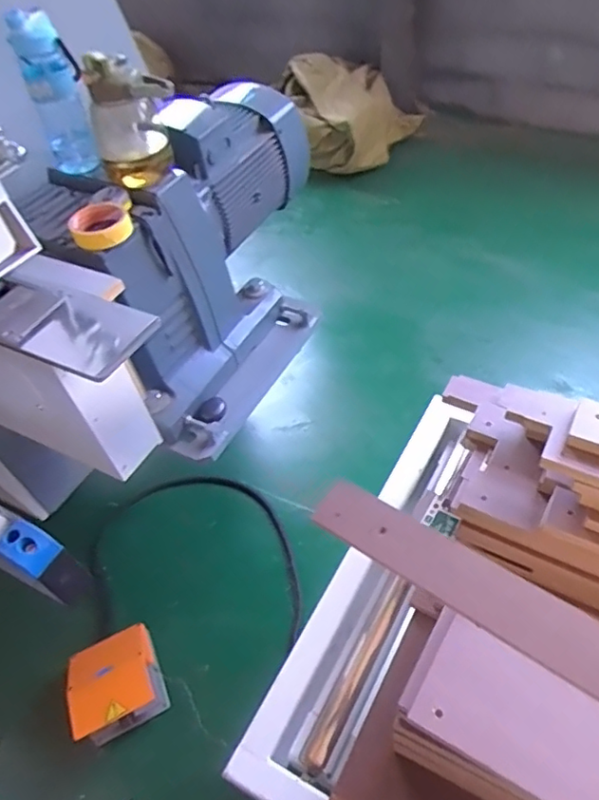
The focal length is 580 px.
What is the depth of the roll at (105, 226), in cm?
92.5
